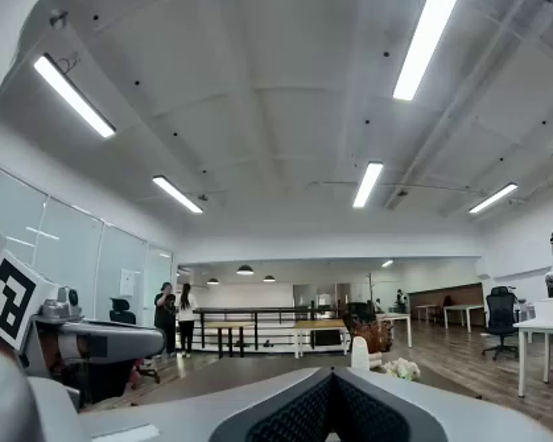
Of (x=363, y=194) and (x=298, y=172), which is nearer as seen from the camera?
(x=363, y=194)

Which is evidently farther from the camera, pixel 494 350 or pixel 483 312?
pixel 483 312

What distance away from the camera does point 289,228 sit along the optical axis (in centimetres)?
461.0

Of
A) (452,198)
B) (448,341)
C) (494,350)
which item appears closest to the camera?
(494,350)

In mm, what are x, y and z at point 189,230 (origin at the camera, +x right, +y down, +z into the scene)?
(-2219, 178, 5182)

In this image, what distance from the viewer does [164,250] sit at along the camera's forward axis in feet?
14.864

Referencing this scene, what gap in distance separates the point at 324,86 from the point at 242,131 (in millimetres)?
1407

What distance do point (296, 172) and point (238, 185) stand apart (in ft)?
4.286

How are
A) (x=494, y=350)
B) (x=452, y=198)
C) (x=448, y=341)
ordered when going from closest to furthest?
1. (x=494, y=350)
2. (x=448, y=341)
3. (x=452, y=198)

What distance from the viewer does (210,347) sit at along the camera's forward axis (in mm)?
4048

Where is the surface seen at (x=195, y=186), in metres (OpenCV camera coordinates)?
(-1.732, -0.759, 4.452)

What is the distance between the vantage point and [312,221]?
4578 mm

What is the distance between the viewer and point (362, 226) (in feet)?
14.086

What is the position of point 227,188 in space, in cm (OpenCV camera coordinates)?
(-107.0, -72.6, 456.9)

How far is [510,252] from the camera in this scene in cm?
243.7

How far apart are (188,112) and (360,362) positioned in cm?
355.2

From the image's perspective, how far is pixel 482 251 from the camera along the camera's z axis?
10.838ft

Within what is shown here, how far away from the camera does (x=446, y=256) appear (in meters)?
3.574

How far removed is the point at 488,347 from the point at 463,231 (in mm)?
3069

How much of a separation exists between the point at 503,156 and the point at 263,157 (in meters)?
4.241

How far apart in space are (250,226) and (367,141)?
3.101m

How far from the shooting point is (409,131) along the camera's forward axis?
2.545 meters

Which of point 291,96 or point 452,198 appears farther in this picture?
point 452,198
